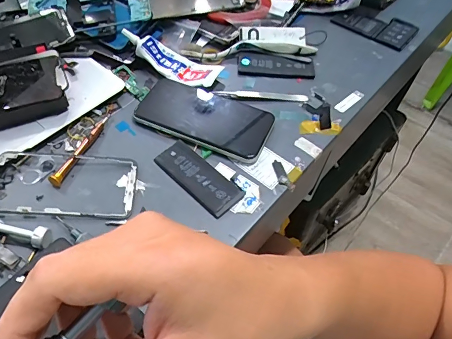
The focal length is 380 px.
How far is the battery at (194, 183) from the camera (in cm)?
38.0
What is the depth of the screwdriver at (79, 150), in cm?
40.0
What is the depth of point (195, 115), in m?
0.420
